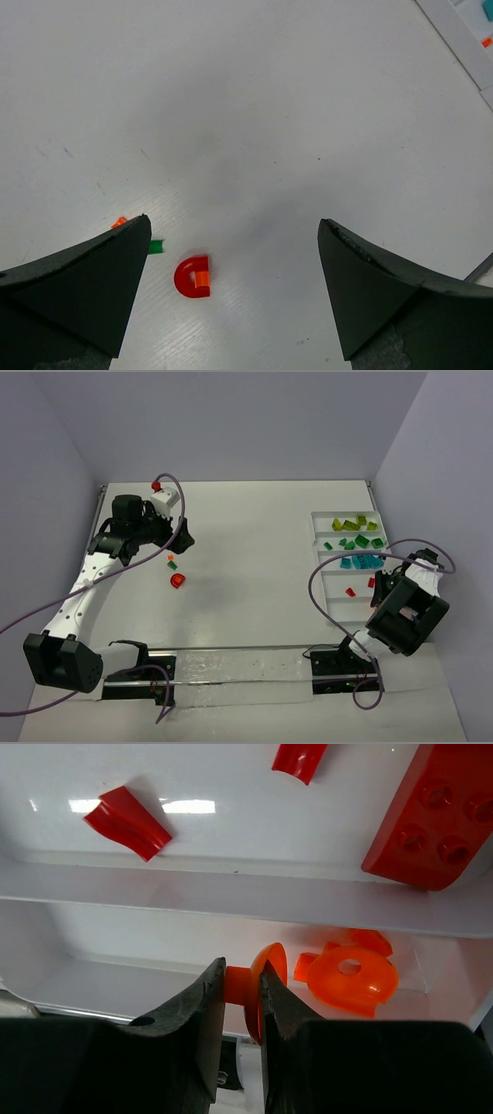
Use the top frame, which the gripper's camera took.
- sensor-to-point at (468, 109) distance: 17.3 inches
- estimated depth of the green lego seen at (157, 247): 13.6 inches
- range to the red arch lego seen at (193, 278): 13.5 inches
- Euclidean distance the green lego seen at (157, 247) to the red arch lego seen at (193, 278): 2.1 inches
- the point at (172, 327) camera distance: 13.6 inches
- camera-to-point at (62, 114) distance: 13.9 inches
